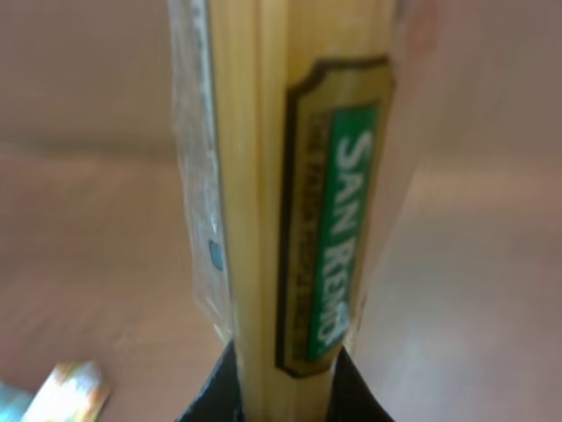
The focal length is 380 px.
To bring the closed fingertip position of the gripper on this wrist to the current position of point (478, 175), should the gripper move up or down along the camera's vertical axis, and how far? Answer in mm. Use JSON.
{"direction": "up", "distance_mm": 78}

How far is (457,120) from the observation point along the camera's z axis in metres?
0.47

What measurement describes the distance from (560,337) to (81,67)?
626mm

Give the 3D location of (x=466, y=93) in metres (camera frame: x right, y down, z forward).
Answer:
(0.215, -0.137, 0.436)

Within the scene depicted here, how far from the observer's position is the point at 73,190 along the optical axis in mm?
587

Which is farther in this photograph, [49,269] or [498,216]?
[49,269]

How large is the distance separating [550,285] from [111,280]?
508mm

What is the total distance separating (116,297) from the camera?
1.578 feet

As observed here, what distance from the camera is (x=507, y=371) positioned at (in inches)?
13.97

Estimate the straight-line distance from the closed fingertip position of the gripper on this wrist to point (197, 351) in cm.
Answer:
36.5

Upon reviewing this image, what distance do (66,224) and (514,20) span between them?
0.61 meters

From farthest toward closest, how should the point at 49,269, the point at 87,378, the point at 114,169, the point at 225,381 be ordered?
the point at 114,169, the point at 49,269, the point at 87,378, the point at 225,381

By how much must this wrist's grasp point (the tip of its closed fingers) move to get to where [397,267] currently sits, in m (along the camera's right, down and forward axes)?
(0.130, 0.029, 0.329)

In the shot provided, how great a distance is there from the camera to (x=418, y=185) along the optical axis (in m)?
0.47

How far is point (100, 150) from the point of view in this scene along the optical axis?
0.62 meters

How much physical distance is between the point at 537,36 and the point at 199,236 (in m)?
0.43

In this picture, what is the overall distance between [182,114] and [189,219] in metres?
0.15

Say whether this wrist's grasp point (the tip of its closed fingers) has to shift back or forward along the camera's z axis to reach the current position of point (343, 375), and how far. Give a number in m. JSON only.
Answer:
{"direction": "back", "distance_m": 0.027}

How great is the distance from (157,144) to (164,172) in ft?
0.20

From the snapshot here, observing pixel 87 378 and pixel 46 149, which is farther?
pixel 46 149

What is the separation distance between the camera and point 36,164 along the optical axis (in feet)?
2.09

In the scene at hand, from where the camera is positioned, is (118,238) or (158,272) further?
(118,238)

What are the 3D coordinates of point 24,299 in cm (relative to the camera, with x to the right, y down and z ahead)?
(-34.4, 11.8, 50.8)

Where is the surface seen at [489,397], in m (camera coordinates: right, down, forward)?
(0.194, 0.173, 0.347)

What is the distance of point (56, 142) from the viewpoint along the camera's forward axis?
2.123ft

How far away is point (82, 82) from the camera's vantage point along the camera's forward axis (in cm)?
52.1

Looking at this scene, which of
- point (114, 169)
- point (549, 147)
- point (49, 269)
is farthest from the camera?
point (114, 169)
